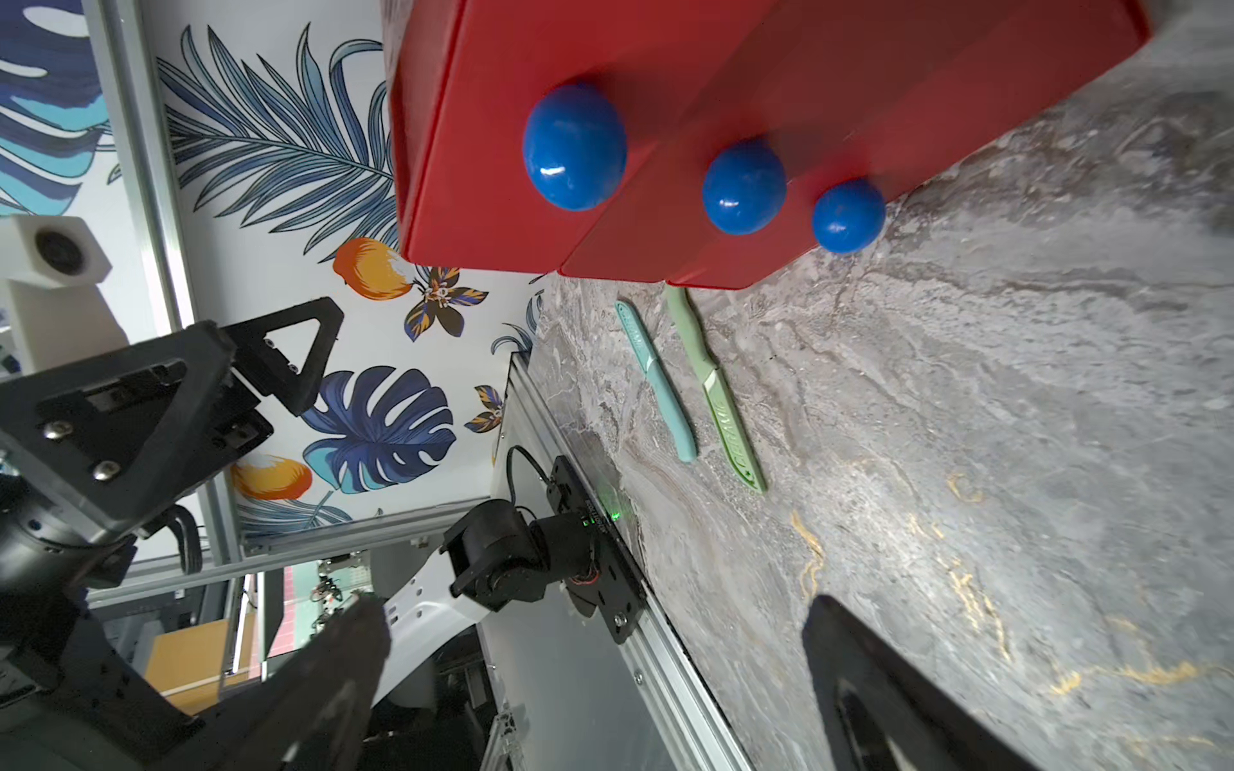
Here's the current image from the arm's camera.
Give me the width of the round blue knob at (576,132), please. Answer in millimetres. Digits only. 29
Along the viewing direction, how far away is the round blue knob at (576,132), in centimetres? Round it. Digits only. 12
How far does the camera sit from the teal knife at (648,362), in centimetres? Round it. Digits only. 39
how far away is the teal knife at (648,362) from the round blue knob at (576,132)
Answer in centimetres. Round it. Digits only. 28
